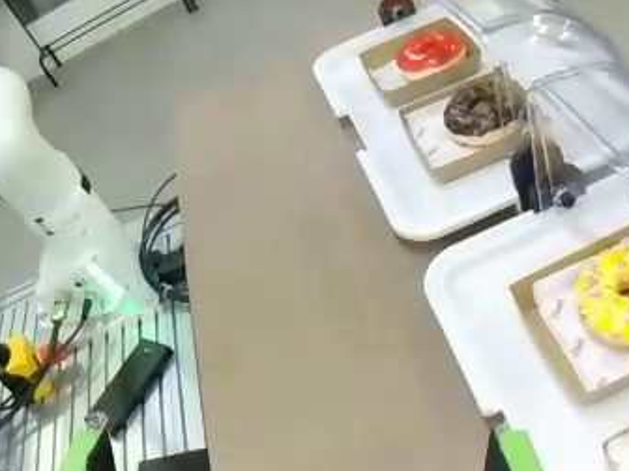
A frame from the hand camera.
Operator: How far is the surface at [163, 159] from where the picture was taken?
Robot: 280.4 cm
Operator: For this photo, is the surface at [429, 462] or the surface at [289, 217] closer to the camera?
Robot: The surface at [429, 462]
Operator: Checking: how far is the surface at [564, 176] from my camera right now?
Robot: 59.5 cm
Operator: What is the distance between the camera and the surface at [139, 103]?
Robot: 329.2 cm
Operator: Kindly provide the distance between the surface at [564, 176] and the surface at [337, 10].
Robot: 279.6 cm
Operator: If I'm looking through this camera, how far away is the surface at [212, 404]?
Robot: 64.5 cm
